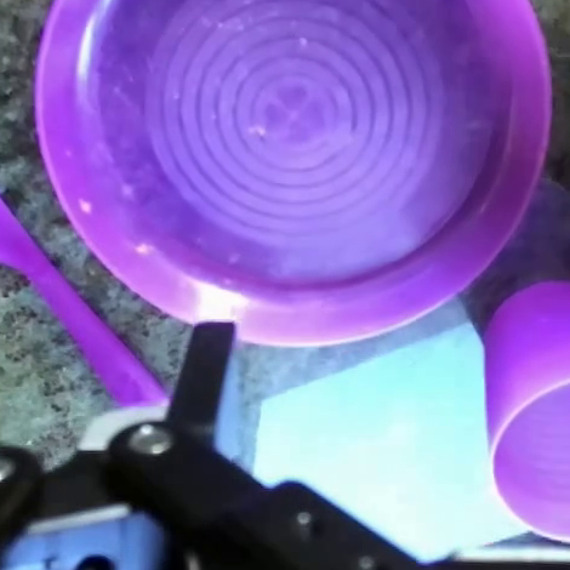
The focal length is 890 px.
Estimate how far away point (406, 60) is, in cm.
32.8
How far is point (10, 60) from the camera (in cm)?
33.6
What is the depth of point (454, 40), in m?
0.324
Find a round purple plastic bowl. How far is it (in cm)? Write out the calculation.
Pixel: (296, 86)
Edges: (48, 15), (538, 175)
Span in the image = sqrt((538 - 48)^2 + (175 - 15)^2) = 515 px
Physical span ≈ 18.3 cm
Depth = focal length * physical span / span in the image = 890 * 18.3 / 515 = 31.6 cm
